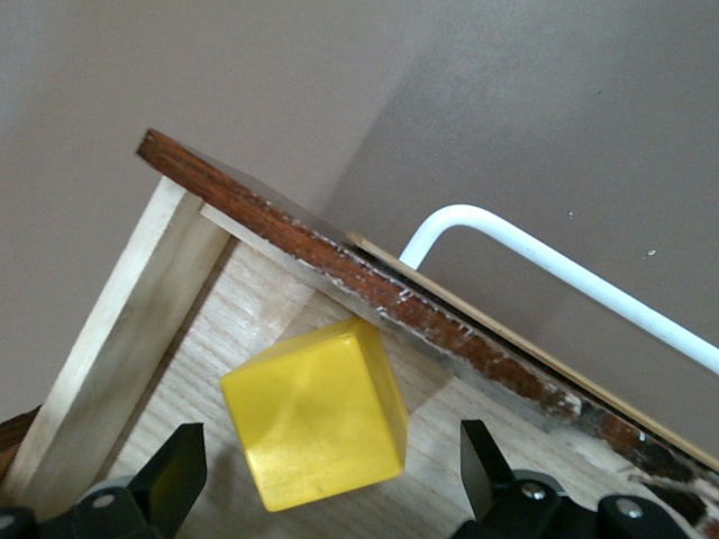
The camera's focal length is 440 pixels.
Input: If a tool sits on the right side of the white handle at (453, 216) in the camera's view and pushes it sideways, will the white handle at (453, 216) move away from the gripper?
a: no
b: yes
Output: a
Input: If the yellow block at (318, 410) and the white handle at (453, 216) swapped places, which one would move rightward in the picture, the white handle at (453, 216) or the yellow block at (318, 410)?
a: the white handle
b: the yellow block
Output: b
